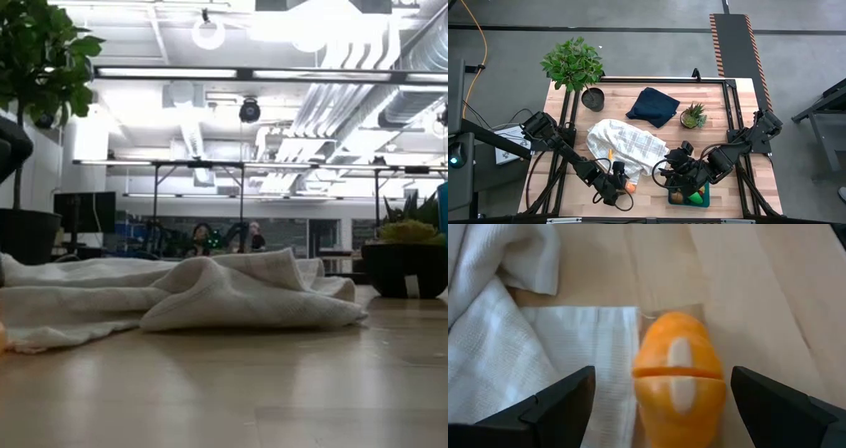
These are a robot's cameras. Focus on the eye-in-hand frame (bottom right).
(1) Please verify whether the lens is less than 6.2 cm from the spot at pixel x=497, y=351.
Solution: No
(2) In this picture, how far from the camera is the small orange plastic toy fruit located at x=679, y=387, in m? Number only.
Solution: 0.09
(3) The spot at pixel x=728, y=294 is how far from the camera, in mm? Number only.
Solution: 144
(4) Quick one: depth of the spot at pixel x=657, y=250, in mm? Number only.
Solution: 158
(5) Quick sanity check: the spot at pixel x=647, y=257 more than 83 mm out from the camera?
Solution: Yes
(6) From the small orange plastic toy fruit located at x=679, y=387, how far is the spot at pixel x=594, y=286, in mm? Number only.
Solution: 91
